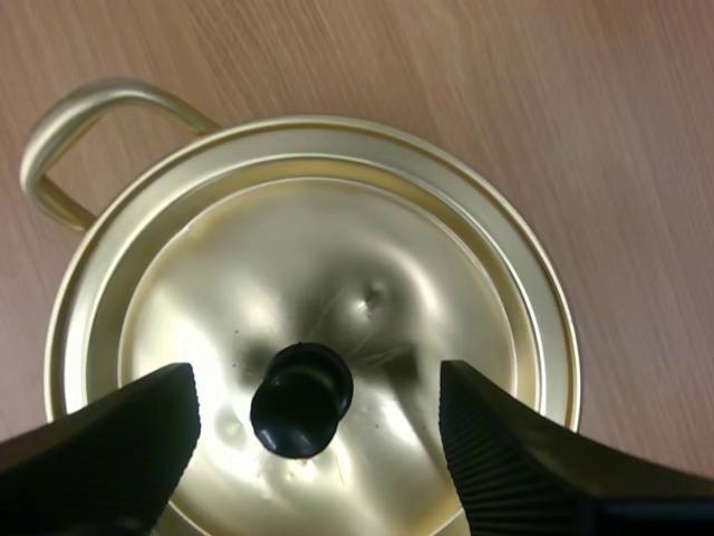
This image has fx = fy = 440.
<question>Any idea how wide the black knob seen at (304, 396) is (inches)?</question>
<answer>0.9 in</answer>
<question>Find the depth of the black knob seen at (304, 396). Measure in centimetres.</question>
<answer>11.7 cm</answer>
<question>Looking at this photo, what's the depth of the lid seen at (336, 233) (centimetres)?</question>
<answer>14.8 cm</answer>
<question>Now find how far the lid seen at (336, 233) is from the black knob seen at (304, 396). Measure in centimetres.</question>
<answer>5.6 cm</answer>
